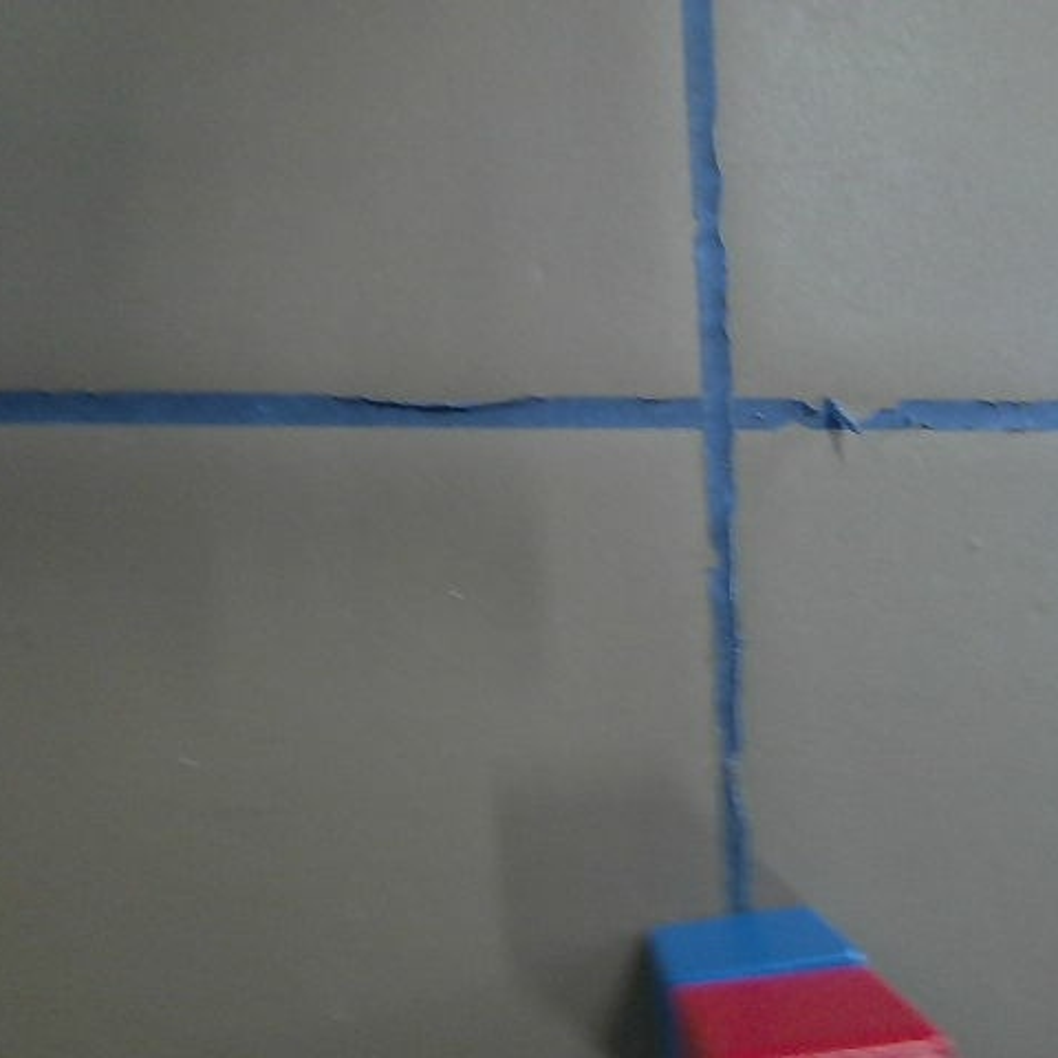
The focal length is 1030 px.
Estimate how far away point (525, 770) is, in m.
0.30
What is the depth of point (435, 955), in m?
0.29
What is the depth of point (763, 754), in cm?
30.9
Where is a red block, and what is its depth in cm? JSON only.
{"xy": [823, 1012], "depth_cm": 22.7}
